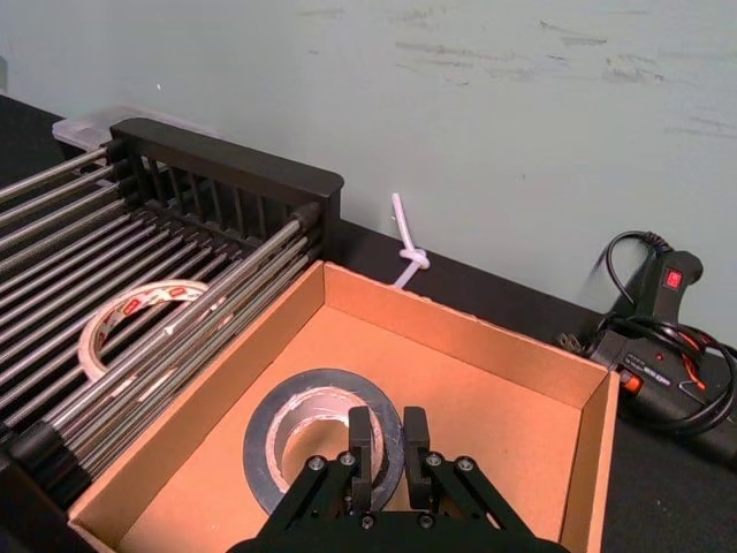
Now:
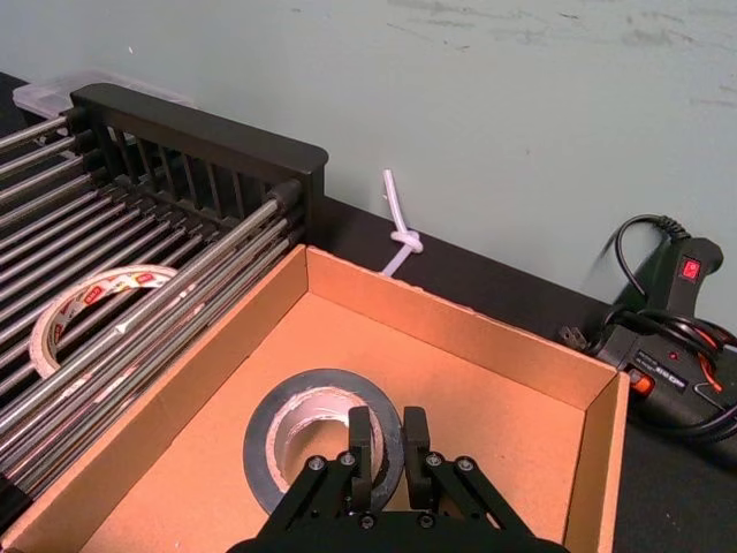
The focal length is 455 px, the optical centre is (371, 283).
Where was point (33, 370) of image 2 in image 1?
[82, 372]
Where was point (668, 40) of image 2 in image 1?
[642, 78]
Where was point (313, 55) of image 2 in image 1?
[328, 91]
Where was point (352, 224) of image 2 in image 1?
[365, 243]
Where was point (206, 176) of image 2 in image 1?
[230, 200]
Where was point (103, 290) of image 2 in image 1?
[139, 303]
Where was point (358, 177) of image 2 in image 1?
[369, 200]
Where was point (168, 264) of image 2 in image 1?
[198, 279]
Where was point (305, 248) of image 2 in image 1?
[323, 263]
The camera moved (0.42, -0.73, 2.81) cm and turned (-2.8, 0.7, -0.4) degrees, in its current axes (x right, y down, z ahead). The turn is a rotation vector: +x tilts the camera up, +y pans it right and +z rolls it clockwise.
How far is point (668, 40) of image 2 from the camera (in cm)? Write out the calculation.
Same point in image 1: (642, 78)
Lens distortion: small
Corrected for the turn = (642, 78) rotated by (2.8, -0.7, 0.4) degrees = (642, 54)
Parallax in x = 642 - 668 = -26 px
Pixels from centre = 642 - 371 = 271 px
Depth = (focal length × move right - pixels from centre × move ahead) / parallax = (455 × 0.42 - 271 × 2.81) / (-26) = (191.1 - 761.51) / (-26) = -570.41 / (-26) = 21.9 cm
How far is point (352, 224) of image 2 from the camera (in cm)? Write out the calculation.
Same point in image 1: (365, 243)
Lens distortion: small
Corrected for the turn = (365, 243) rotated by (2.8, -0.7, 0.4) degrees = (360, 220)
Parallax in x = 360 - 352 = 8 px, too small to triangulate
Estimated depth ≈ 37.9 cm
